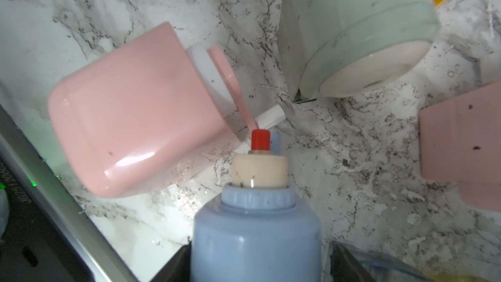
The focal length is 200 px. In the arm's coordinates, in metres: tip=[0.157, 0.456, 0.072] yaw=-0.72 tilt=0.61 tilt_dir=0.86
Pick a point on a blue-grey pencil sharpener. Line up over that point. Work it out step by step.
Blue-grey pencil sharpener: pixel (257, 249)
Spot straight below the gripper: (264, 258)
Offset right in the image ≈ -0.003 m
Offset up in the image ≈ 0.015 m
Image right, in the arm's axes = (cos(yaw), sin(yaw)) = (cos(-0.72), sin(-0.72)) = (0.752, -0.659)
Image up, in the arm's axes = (-sin(yaw), cos(yaw)) = (0.659, 0.752)
Move = offset right × image right + offset up × image up = -0.003 × (0.752, -0.659) + 0.015 × (0.659, 0.752) = (0.008, 0.013) m
New position = tip + move = (0.157, 0.456) + (0.008, 0.013) = (0.165, 0.469) m
Distance to move = √(0.008² + 0.013²) = 0.015 m
Lined up to begin with (within 0.02 m)? 0.015 < 0.02, so yes
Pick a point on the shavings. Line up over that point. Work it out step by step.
Shavings: pixel (345, 162)
Spot straight below the gripper: (264, 258)
Offset right in the image ≈ 0.063 m
Offset up in the image ≈ 0.047 m
Image right, in the arm's axes = (cos(yaw), sin(yaw)) = (cos(-0.72), sin(-0.72)) = (0.752, -0.659)
Image up, in the arm's axes = (-sin(yaw), cos(yaw)) = (0.659, 0.752)
Move = offset right × image right + offset up × image up = 0.063 × (0.752, -0.659) + 0.047 × (0.659, 0.752) = (0.078, -0.006) m
New position = tip + move = (0.157, 0.456) + (0.078, -0.006) = (0.235, 0.450) m
Distance to move = √(0.078² + (-0.006)²) = 0.078 m
Lined up to begin with (within 0.02 m)? 0.078 ≥ 0.02, so no
